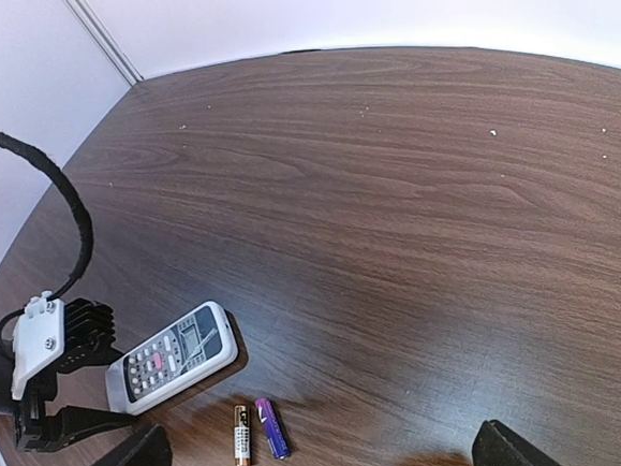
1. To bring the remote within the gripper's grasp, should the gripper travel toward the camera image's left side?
yes
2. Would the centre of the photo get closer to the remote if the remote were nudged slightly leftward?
no
